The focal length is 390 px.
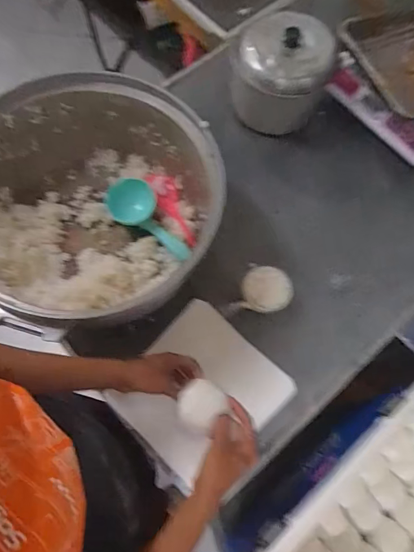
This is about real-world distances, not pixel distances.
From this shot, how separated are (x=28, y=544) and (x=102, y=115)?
0.75 metres

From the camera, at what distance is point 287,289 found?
767 mm

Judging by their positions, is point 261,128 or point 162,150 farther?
point 261,128

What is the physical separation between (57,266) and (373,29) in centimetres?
86.5

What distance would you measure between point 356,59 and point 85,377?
3.095ft

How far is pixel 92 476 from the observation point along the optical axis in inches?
21.35

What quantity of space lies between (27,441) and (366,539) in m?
0.72

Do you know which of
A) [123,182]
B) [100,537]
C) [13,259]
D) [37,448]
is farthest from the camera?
[123,182]

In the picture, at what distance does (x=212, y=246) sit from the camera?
97.7cm

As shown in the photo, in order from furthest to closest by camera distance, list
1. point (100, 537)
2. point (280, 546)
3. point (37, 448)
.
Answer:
point (280, 546) > point (100, 537) > point (37, 448)

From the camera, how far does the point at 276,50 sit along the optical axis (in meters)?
0.92

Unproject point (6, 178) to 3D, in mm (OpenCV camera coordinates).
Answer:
(-406, -193, 797)

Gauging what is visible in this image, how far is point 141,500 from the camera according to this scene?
0.61m

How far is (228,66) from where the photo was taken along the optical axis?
0.92m

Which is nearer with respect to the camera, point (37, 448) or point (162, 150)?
point (37, 448)

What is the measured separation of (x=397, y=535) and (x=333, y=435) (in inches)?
9.78

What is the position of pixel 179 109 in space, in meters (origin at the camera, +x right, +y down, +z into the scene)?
(-0.053, -0.295, 0.749)

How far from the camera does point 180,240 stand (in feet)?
2.67

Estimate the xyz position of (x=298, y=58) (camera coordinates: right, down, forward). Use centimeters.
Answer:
(18.0, -43.1, 86.9)

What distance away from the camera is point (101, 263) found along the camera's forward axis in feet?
2.56

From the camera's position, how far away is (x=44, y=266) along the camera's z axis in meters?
0.76

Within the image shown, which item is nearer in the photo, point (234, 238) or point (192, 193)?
point (192, 193)

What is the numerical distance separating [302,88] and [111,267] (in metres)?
0.55
